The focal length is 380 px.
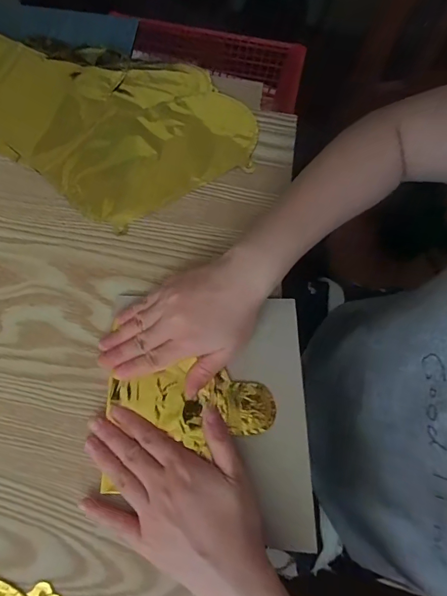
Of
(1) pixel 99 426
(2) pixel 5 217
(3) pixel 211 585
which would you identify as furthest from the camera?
(2) pixel 5 217

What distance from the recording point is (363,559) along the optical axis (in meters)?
0.474

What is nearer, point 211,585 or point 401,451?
point 211,585

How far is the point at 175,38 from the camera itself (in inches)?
32.51

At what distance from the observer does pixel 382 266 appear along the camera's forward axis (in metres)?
0.886

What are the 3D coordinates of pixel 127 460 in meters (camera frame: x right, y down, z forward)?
(-0.080, 0.126, 0.306)

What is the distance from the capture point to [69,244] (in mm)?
361

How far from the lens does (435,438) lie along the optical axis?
0.954 feet

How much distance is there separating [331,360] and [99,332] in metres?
0.250

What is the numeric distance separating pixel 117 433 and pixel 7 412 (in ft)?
0.323

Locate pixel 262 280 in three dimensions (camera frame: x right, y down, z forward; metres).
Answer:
(0.027, -0.018, 0.326)

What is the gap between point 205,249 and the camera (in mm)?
381

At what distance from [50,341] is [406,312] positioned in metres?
0.302

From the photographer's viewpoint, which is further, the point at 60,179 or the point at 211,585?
the point at 60,179

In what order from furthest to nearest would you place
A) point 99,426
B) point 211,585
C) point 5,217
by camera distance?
point 5,217 → point 99,426 → point 211,585

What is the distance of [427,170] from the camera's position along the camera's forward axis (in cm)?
36.2

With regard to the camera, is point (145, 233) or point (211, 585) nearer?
point (211, 585)

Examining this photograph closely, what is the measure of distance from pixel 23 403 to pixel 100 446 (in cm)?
7.8

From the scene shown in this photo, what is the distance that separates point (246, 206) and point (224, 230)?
0.114 ft

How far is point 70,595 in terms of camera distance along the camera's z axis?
28.8 cm

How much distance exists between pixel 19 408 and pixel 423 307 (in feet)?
1.094

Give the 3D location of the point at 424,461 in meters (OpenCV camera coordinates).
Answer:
(0.127, 0.106, 0.297)

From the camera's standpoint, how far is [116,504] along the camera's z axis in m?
0.304
